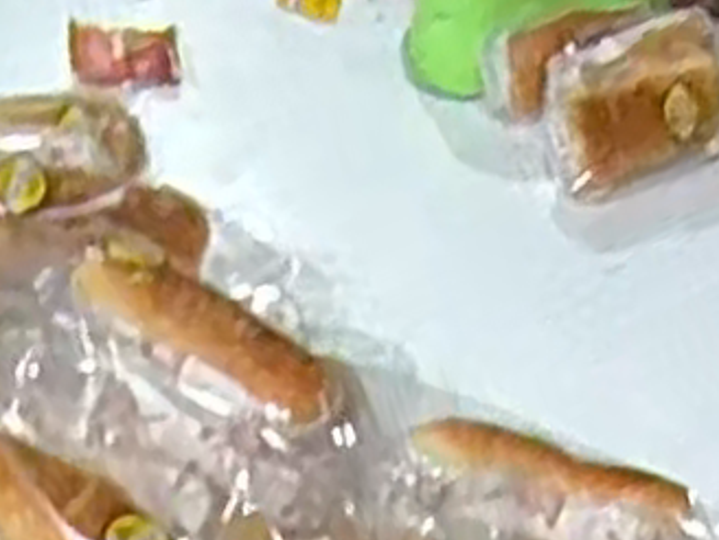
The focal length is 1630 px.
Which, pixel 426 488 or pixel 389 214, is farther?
pixel 389 214

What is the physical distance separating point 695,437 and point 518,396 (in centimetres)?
11.8

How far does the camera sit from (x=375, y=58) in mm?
1261

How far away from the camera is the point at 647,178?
1120 millimetres

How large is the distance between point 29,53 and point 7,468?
62.3 cm

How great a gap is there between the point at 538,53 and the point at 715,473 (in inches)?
15.24

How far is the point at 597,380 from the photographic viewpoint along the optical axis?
102.6 cm

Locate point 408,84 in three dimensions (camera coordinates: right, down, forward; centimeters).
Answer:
(3.7, -13.8, 123.2)

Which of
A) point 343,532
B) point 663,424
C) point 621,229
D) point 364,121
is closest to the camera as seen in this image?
point 343,532

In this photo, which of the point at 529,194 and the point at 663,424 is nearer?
the point at 663,424

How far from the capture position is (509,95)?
1197mm

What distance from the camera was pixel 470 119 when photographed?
1.198 metres

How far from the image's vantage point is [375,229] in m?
1.153

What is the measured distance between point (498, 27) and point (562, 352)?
0.901ft

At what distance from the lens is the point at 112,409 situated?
0.816 meters

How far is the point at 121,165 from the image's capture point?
1026 mm

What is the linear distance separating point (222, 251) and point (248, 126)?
260 mm

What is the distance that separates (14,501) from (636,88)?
1.981 feet

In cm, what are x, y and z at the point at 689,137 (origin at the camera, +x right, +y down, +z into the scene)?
(23.1, -9.3, 114.3)

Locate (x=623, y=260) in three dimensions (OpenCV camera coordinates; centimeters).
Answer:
(17.5, -0.7, 108.1)

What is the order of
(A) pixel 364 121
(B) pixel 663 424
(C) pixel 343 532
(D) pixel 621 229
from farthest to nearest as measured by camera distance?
1. (A) pixel 364 121
2. (D) pixel 621 229
3. (B) pixel 663 424
4. (C) pixel 343 532

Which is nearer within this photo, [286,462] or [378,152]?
[286,462]

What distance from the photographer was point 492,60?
1.195 meters
